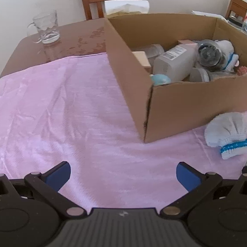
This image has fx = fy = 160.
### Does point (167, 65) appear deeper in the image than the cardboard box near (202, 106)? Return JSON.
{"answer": true}

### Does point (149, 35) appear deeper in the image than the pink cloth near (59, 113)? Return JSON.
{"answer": true}

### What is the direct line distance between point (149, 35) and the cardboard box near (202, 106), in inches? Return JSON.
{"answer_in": 8.3}

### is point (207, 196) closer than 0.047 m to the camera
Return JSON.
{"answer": false}

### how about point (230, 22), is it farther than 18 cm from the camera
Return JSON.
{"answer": true}

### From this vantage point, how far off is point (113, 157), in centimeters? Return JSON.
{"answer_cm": 21.4}

